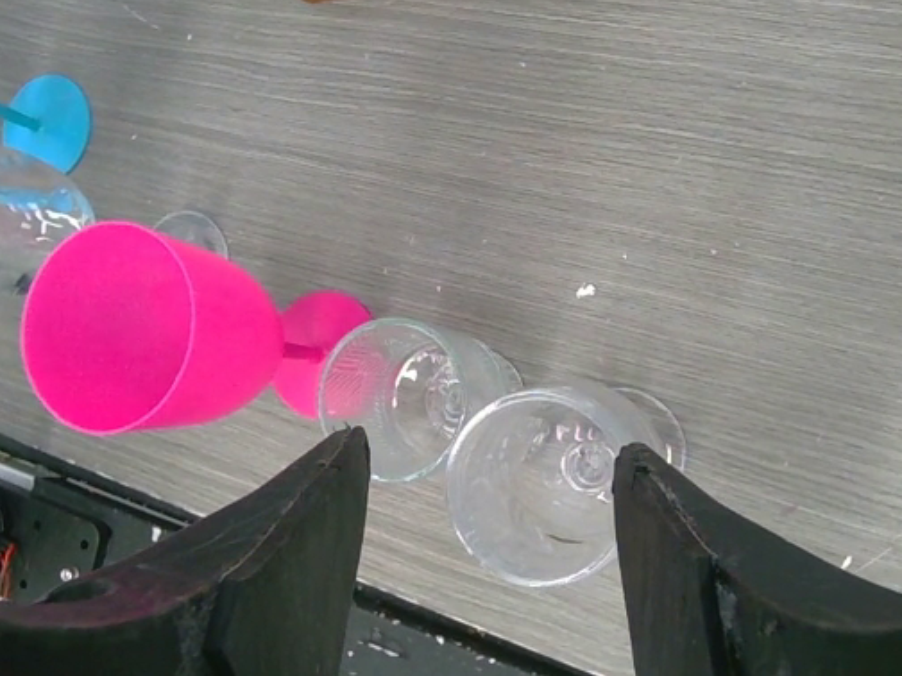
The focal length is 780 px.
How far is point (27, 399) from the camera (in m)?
0.52
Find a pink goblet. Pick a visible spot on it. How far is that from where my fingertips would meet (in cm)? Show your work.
Where the fingertips would meet: at (485, 458), depth ≈ 14.9 cm
Pink goblet: at (158, 333), depth ≈ 35.2 cm
Forward = object depth − fingertip depth = 35.2 − 14.9 = 20.3 cm
Right of the fingertips ≈ -15.4 cm
Down from the fingertips ≈ -3.4 cm
Total distance = √(forward² + right² + down²) = √(20.3² + (-15.4)² + (-3.4)²) = 25.7 cm
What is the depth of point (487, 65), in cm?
43.2
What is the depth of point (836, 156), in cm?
37.7
